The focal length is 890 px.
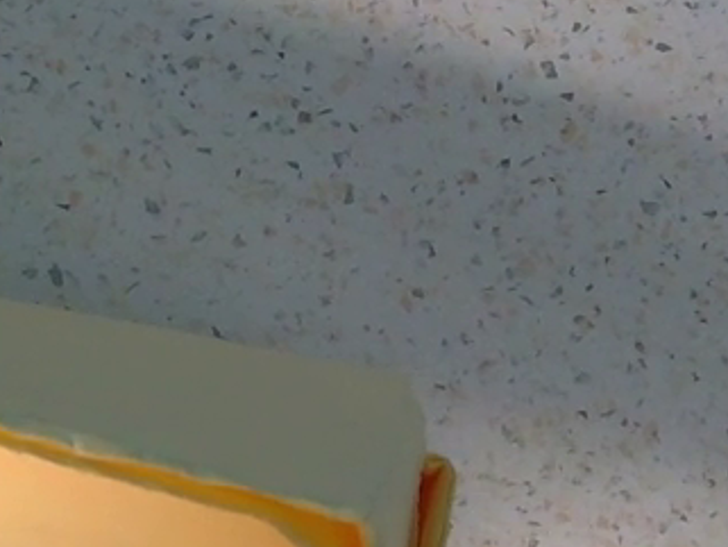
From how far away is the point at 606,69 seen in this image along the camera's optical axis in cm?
21.4

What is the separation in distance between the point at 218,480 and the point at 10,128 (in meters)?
0.156

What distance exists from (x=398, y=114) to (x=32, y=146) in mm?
84

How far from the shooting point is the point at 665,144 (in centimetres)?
21.2

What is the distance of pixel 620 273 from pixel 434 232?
0.044m

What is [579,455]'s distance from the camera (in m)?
0.200

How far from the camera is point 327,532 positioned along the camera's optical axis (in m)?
0.075

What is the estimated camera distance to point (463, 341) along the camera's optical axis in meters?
0.203

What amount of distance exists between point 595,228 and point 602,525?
68mm

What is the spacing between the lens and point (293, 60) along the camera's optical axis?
211 mm

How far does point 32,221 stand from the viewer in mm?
203

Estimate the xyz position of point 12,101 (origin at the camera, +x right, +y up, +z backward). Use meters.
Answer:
(-0.081, 0.039, -0.207)

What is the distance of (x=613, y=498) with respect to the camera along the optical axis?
198 mm

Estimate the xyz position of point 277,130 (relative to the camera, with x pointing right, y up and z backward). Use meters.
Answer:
(-0.020, 0.033, -0.208)

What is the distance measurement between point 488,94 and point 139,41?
82mm

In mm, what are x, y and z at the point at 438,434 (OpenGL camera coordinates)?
(17, -36, -199)

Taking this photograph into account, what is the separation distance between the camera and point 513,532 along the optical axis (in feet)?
0.644

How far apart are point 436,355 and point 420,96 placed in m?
0.061
